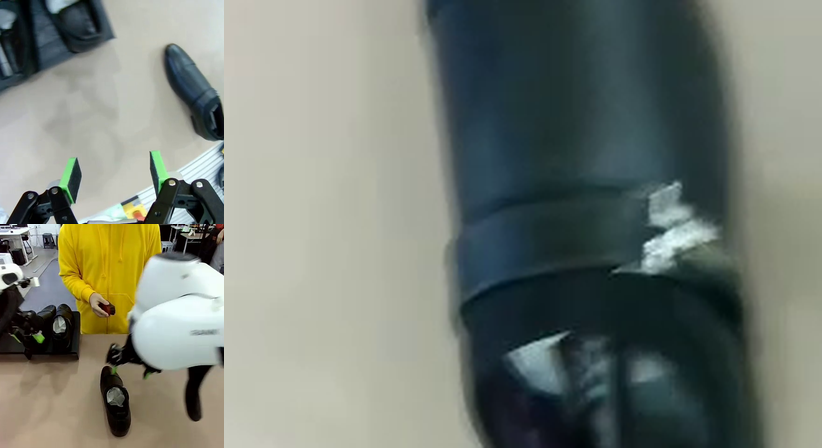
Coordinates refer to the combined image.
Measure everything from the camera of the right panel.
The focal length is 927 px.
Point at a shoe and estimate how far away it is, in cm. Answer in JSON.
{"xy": [581, 176], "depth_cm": 24.0}
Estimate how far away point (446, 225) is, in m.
0.333
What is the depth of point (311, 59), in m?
0.322
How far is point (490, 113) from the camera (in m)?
0.252
